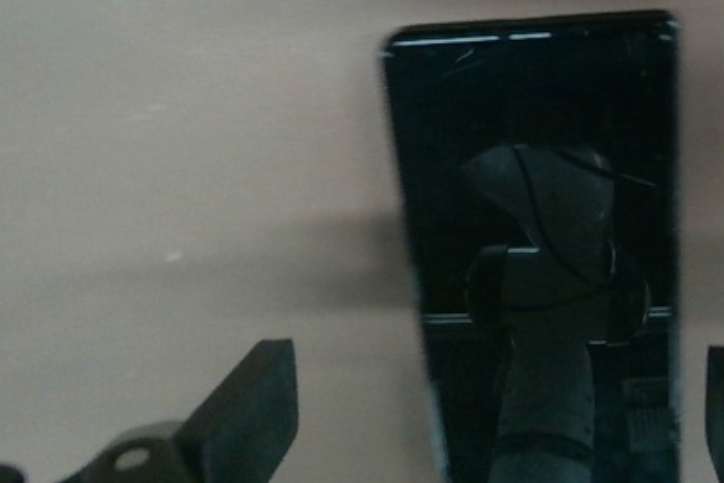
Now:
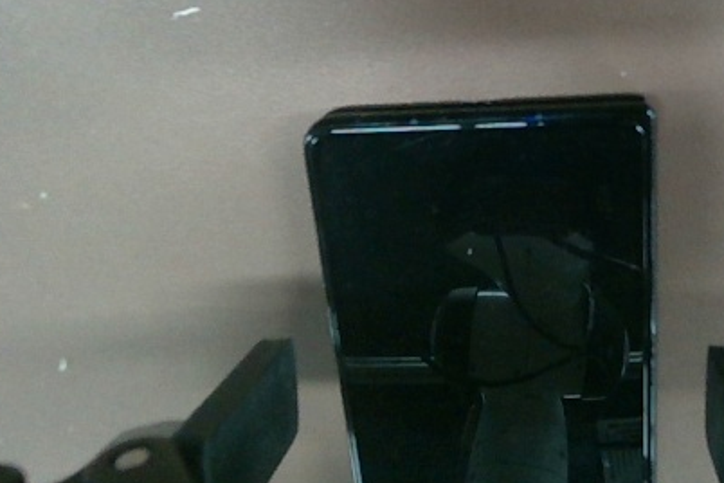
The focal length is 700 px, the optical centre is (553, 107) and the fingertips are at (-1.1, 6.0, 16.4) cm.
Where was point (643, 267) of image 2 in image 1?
[664, 187]
